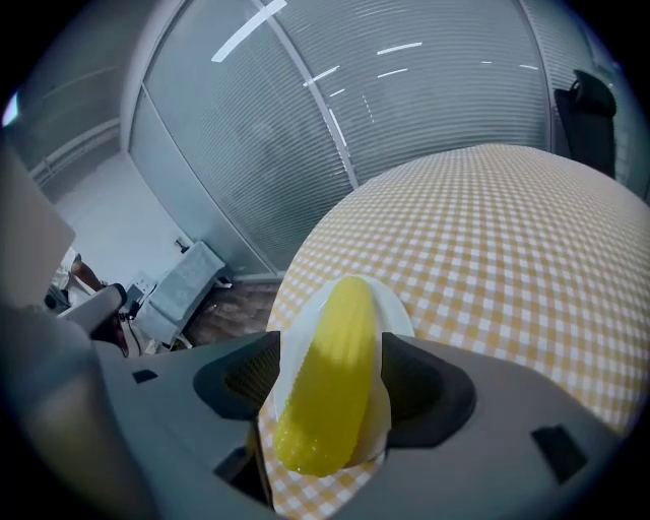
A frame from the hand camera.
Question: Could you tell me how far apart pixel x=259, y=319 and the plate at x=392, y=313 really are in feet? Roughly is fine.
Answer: The distance is about 5 ft.

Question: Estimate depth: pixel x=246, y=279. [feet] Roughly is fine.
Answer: 6 ft or so.

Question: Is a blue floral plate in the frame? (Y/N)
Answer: N.

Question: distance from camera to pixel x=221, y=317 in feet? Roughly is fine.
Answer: It's 5 ft away.

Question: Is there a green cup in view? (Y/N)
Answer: N.

